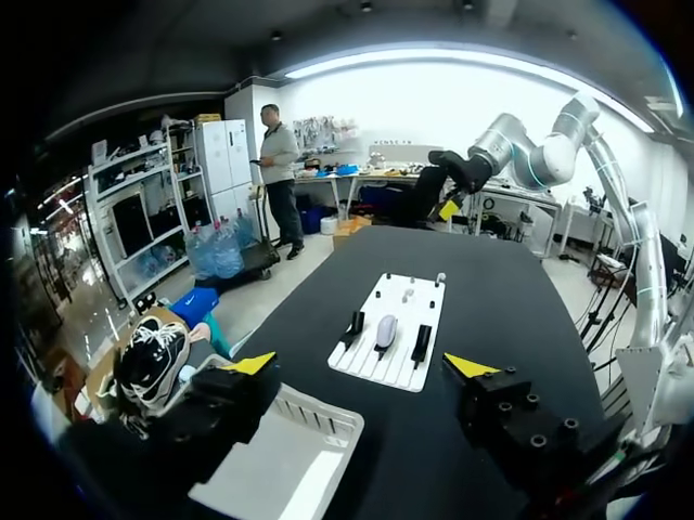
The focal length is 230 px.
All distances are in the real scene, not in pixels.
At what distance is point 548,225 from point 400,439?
2.918 meters

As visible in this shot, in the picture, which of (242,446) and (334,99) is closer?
(242,446)

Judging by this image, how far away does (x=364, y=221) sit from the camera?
266.1 centimetres

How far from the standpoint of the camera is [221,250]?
1.684m

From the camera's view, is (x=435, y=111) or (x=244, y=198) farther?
(x=244, y=198)

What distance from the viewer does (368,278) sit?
58.2cm

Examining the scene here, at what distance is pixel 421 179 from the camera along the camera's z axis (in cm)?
201.7

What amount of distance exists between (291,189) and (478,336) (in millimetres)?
2285

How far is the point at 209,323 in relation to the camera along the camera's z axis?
106.9cm

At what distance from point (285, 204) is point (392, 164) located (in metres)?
1.621

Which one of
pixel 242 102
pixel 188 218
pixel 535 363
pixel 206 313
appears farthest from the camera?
pixel 242 102

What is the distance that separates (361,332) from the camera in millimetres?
410

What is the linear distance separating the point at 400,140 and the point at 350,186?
38.97 inches

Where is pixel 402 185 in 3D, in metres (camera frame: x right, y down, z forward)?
(0.483, -1.049, 2.594)

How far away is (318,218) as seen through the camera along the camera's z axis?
9.851 feet

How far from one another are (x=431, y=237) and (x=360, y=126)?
2885 millimetres

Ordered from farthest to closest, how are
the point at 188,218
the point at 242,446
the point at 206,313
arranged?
the point at 188,218, the point at 206,313, the point at 242,446

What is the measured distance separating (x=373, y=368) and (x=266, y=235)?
207.1 cm

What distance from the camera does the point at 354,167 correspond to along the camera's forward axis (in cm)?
289.1

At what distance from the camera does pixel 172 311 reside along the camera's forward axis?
0.964m

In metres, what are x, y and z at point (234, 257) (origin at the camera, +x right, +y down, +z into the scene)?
(-1.124, -0.136, 1.788)

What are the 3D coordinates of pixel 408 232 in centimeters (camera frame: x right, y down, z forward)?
(17.3, -15.4, 85.2)

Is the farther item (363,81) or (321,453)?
(363,81)
